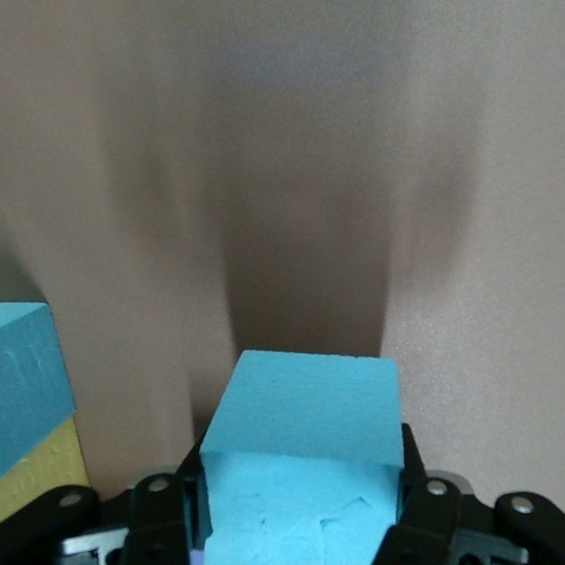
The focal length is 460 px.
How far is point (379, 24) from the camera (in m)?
0.16
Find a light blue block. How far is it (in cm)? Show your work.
Position in the image: (13, 387)
Edge pixels: (15, 303), (15, 463)
Span in the image = 463 - 303 = 160 px
True span ≈ 7.0 cm
Distance = focal length · true span / span in the image = 460 · 7.0 / 160 = 20.1 cm
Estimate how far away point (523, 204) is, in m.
0.18
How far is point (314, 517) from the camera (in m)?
0.13
